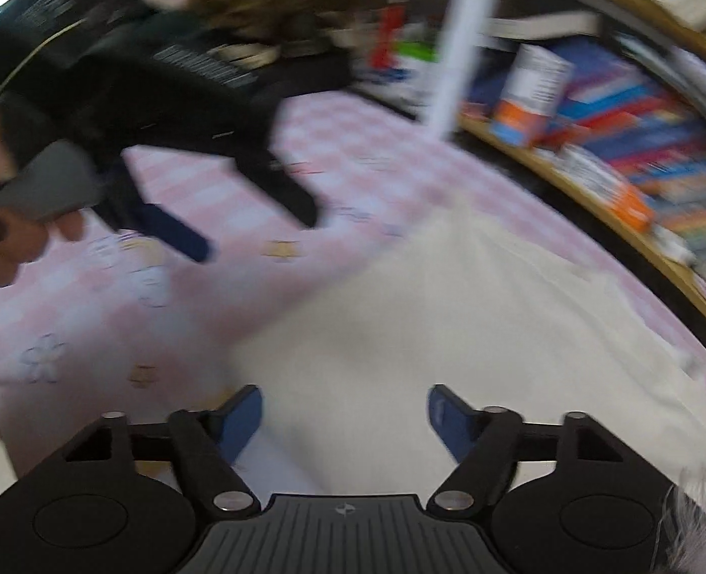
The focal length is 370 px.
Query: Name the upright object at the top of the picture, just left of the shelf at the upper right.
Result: A white post
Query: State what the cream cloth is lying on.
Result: The cream cloth is on a pink-and-white checked covering.
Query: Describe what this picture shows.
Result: A black gripper with blue-grey fingertips points toward a cream cloth on a pink-and-white checked surface, with another hand-held gripper at the upper left and a cluttered shelf behind.
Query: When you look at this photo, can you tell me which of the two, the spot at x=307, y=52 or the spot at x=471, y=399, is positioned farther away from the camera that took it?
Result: the spot at x=307, y=52
